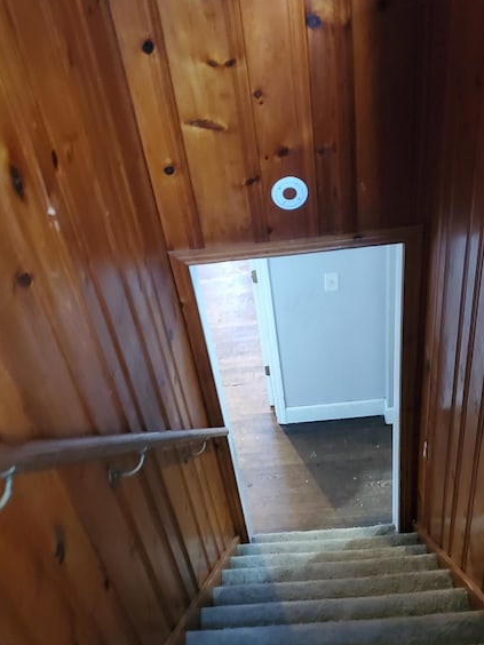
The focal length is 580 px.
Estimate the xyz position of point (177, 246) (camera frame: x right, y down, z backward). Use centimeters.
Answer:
(-25, -29, -234)

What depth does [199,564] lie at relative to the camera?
2.38 meters

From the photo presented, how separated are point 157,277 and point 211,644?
1.33 meters

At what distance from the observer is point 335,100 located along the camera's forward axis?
80.6 inches

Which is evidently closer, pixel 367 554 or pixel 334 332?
pixel 367 554

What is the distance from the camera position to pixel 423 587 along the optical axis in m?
2.30

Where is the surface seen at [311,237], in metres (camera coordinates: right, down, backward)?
(0.27, -0.33, -2.29)

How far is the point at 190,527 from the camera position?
2291 millimetres

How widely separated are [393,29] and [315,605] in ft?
6.74

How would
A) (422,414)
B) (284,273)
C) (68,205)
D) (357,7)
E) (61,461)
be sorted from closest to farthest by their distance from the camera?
1. (61,461)
2. (68,205)
3. (357,7)
4. (422,414)
5. (284,273)

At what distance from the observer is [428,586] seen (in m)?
2.30

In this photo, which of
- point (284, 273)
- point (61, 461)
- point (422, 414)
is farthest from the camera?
point (284, 273)

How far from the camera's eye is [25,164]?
1250 millimetres

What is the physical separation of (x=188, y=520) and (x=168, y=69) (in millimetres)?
1639

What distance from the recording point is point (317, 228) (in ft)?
7.49

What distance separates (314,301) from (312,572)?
187 centimetres

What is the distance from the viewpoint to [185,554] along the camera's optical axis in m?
2.17

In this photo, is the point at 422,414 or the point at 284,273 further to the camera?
the point at 284,273

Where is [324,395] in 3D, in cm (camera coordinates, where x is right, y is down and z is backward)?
(64, 57, -445)

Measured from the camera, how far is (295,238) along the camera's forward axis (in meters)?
2.30

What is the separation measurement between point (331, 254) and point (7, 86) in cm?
273

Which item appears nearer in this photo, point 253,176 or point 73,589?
point 73,589

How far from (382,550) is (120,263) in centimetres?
204
